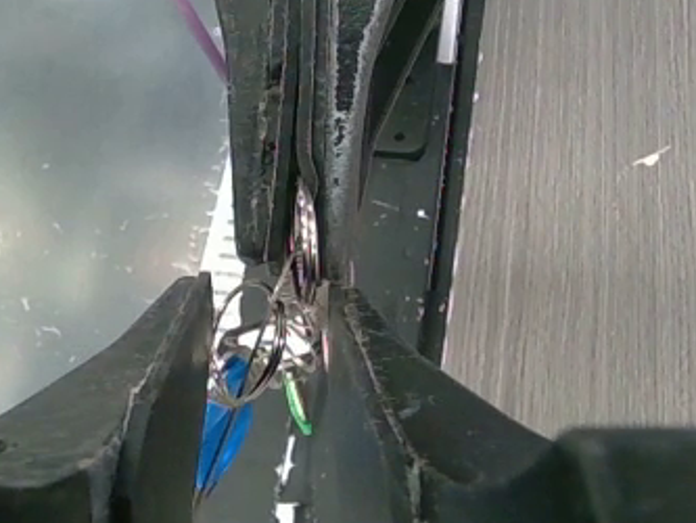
Input: Camera-to-spot at (118, 440) range?
[A] 1.9 in [B] 3.0 in
Output: B
Input: How far into the scene is the spot at (427, 260), counting from the camera?
[A] 17.8 in [B] 36.9 in
Output: A
Input: What's the range from the camera to the spot at (546, 492)?
[A] 1.5 in [B] 3.1 in [C] 2.2 in [D] 1.1 in
Output: A
Input: Quick one: depth of the spot at (584, 260)?
[A] 17.4 in [B] 8.5 in [C] 35.6 in [D] 4.2 in
Output: A
